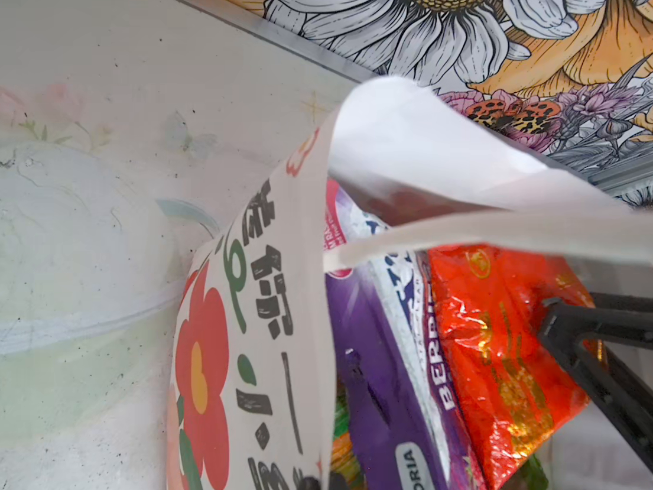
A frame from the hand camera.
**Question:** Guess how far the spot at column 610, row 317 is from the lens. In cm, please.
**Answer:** Around 14.2 cm.

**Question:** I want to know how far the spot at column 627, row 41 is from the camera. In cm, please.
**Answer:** Around 48.6 cm.

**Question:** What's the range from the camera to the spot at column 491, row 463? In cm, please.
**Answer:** Around 14.1 cm.

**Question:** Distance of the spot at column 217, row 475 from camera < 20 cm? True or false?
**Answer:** True.

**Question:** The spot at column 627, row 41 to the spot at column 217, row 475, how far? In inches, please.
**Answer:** Around 23.7 in.

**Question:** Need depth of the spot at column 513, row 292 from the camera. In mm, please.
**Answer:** Around 157 mm.

